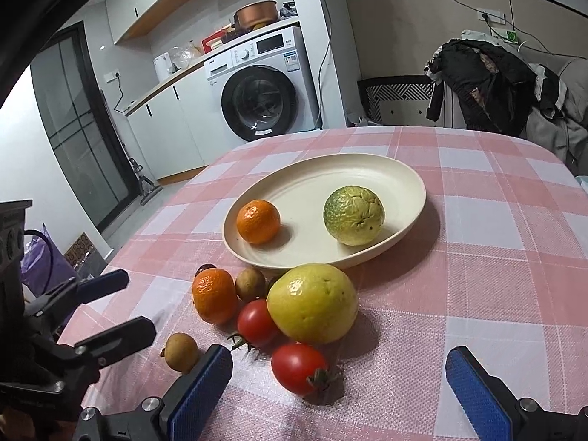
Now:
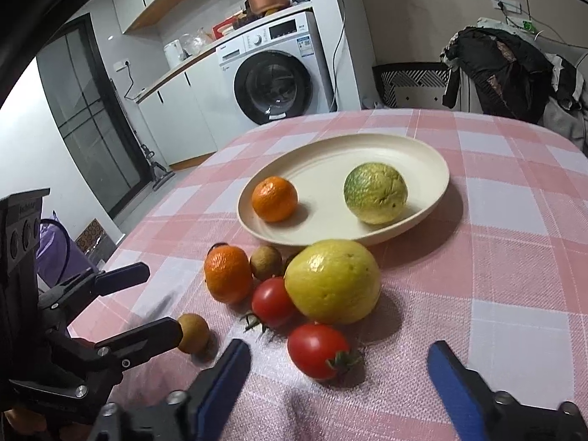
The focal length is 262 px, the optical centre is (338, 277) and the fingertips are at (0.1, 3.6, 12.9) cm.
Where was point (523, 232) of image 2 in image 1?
[500, 248]
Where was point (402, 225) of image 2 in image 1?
[379, 247]
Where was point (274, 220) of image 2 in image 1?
[258, 242]
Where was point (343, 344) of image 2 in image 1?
[322, 362]
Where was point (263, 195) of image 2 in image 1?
[247, 218]
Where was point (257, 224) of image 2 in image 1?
[242, 246]
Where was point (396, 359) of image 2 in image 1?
[373, 375]
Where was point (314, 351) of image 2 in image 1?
[295, 369]
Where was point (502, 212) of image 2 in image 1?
[479, 229]
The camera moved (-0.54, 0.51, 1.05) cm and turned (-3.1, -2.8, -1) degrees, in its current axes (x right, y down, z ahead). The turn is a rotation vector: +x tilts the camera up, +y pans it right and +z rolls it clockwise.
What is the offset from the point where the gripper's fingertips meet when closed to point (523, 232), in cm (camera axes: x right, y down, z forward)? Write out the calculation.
Same point in image 1: (500, 248)
Lens distortion: too large to triangulate
Estimated depth ≈ 18.6 cm
Right of the camera ≈ 16.4 cm
Down from the camera ≈ -3.9 cm
Offset = (right, down, depth) - fingertips = (16.4, -3.9, 18.6) - (0.1, 3.6, 12.9) = (16.3, -7.5, 5.7) cm
Would the fingertips close on that exact spot? no
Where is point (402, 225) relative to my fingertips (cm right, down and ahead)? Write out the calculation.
Same point in image 1: (379, 247)
Lens distortion: too large to triangulate
Estimated depth ≈ 17.5 cm
Right of the camera ≈ 4.5 cm
Down from the camera ≈ -3.6 cm
Offset = (right, down, depth) - fingertips = (4.5, -3.6, 17.5) - (0.1, 3.6, 12.9) = (4.4, -7.2, 4.6) cm
Would the fingertips close on that exact spot? no
